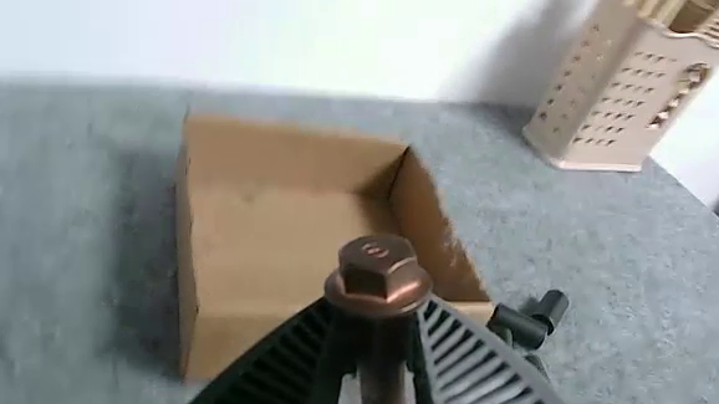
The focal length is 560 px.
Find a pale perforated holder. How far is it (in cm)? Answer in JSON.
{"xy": [635, 81], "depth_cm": 52.3}
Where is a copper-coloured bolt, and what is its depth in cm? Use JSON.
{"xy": [380, 330], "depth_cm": 11.1}
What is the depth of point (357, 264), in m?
0.108
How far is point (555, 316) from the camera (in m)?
0.374
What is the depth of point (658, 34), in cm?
49.1
